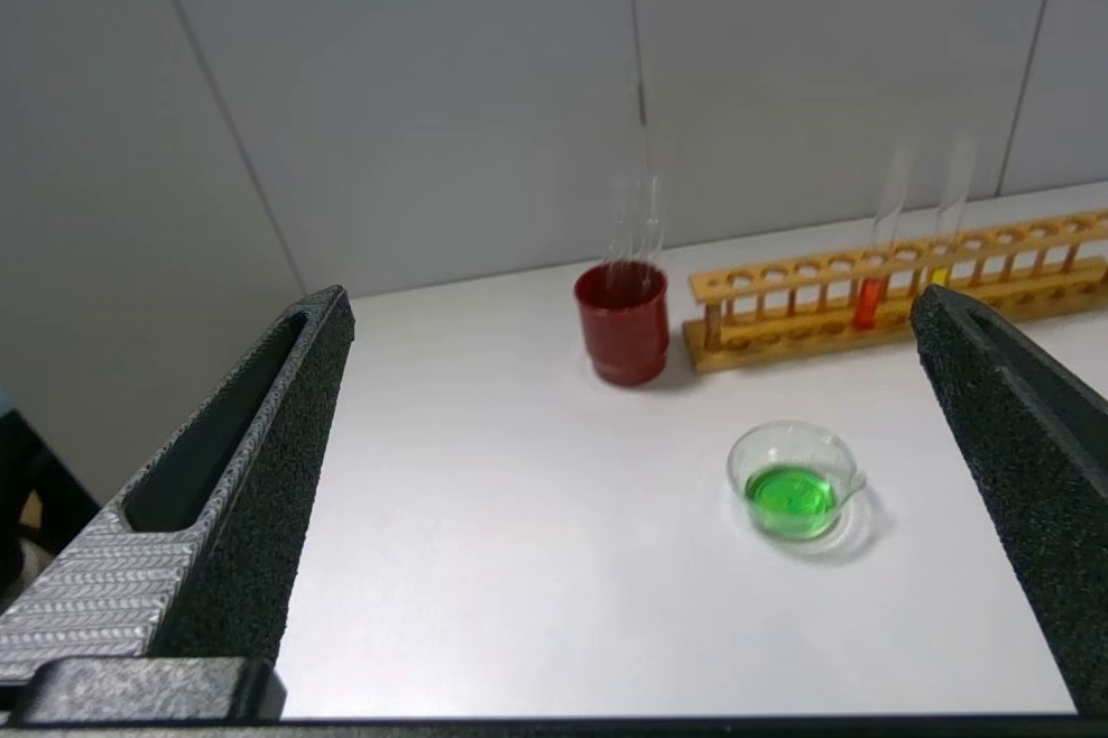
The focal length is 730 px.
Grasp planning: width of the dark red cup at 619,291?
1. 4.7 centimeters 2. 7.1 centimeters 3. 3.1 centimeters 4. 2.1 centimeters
2.
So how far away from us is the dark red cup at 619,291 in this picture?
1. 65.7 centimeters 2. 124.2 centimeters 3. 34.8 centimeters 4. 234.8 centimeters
1.
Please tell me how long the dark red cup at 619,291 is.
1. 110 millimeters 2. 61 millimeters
1.
